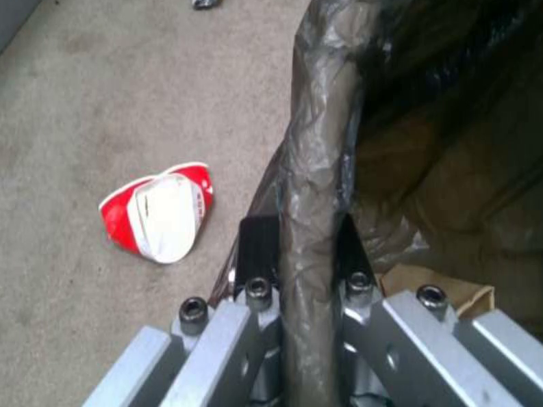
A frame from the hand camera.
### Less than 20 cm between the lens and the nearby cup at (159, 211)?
No.

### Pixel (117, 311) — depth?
42.3 cm.

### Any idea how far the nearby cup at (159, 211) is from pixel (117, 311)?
10.9 cm.

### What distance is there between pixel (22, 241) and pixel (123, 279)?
14.9 cm.

